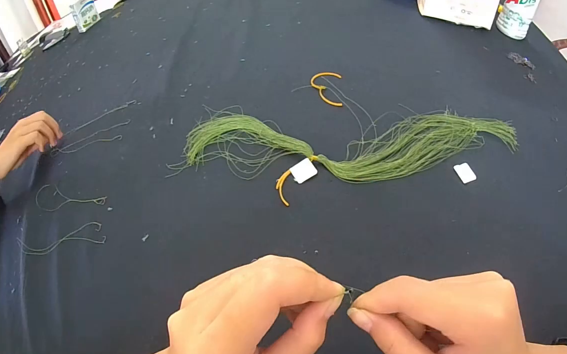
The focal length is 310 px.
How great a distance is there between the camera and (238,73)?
0.385 meters

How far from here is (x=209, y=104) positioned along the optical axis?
0.351m

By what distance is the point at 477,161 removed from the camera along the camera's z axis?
0.894ft

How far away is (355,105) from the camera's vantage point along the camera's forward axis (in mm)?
323

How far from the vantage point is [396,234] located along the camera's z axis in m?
0.238

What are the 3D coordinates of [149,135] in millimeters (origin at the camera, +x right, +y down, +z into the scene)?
(-157, -52, 333)

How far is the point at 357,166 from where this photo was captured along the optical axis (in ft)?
0.911

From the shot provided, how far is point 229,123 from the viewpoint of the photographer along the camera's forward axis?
0.325 m

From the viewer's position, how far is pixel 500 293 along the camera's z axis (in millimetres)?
100

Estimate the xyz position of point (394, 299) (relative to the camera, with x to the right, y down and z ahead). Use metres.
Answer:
(0.047, 0.053, 0.120)

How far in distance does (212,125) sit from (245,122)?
36 millimetres

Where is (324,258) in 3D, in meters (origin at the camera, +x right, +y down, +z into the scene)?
(0.031, 0.064, 0.234)

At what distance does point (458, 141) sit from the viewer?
0.287 metres
